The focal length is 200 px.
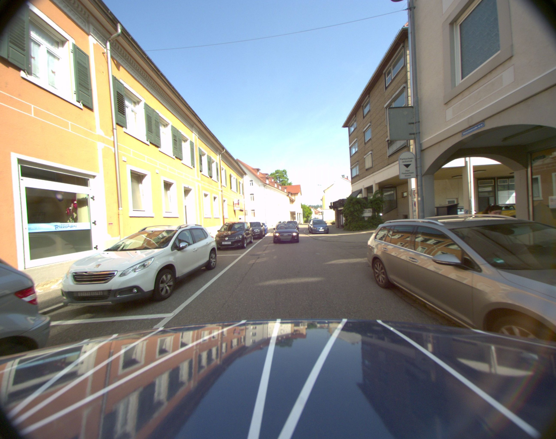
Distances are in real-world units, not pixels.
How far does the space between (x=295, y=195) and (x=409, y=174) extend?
5573 centimetres

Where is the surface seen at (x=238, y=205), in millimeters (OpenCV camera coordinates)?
(-4722, -1892, 22703)

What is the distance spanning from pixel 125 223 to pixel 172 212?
11.0ft

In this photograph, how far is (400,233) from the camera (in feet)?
12.3

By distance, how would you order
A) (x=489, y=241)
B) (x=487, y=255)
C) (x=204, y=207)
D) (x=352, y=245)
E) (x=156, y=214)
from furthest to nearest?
(x=204, y=207)
(x=352, y=245)
(x=156, y=214)
(x=487, y=255)
(x=489, y=241)

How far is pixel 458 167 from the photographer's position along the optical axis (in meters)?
14.4

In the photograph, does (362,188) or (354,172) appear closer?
(362,188)

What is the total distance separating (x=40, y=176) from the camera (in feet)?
19.2

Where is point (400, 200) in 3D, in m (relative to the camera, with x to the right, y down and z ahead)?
(14.29, -2.46, 22.91)

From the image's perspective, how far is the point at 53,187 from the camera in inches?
246

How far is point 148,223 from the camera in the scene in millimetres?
8504

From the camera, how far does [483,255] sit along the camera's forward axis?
3137mm

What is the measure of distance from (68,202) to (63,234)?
5.32 ft

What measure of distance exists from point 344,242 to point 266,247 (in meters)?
5.28

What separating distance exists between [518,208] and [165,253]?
10179 millimetres

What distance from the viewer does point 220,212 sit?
17.9 metres

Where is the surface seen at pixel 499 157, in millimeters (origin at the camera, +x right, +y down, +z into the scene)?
(6577, -1917, 5817)

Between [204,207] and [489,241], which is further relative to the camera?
[204,207]

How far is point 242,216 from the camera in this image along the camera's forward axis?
27004 millimetres

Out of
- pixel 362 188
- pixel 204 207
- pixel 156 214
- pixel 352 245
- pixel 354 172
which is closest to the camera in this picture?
pixel 156 214

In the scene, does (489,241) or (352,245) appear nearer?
(489,241)

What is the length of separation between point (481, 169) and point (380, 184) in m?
7.37

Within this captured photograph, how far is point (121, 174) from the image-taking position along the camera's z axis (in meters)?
7.19
